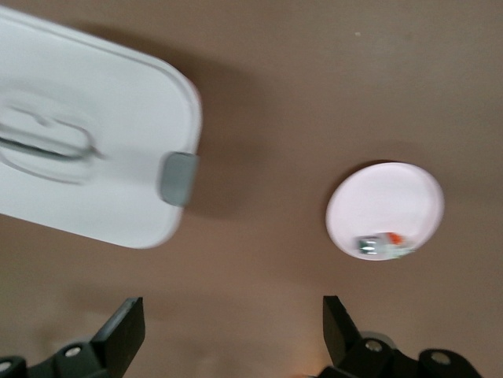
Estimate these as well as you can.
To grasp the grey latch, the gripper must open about 3.8 centimetres.
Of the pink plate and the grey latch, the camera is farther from the pink plate.
